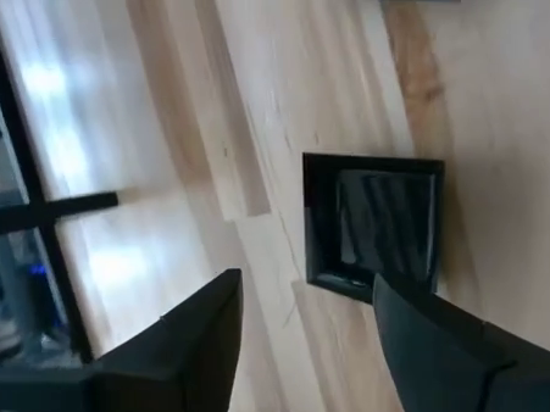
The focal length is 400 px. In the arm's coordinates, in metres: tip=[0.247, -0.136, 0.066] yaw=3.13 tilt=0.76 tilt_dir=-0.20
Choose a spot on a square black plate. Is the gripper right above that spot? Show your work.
Square black plate: at (371, 195)
Going straight down, the gripper lands at: (413, 246)
Error right in the picture ≈ -0.019 m
Error up in the picture ≈ 0.018 m
Picture right, in the arm's axes = (cos(yaw), sin(yaw)) = (cos(3.13), sin(3.13)) = (-1.000, 0.012)
Picture up, in the arm's axes = (-sin(yaw), cos(yaw)) = (-0.012, -1.000)
Move = error right × picture right + error up × picture up = -0.019 × (-1.000, 0.012) + 0.018 × (-0.012, -1.000) = (0.019, -0.018) m
Goal = tip + move = (0.247, -0.136) + (0.019, -0.018) = (0.266, -0.154) m
Length of the move = √(0.019² + (-0.018)²) = 0.026 m
Lined up (within 0.02 m)? 0.026 ≥ 0.02, so no
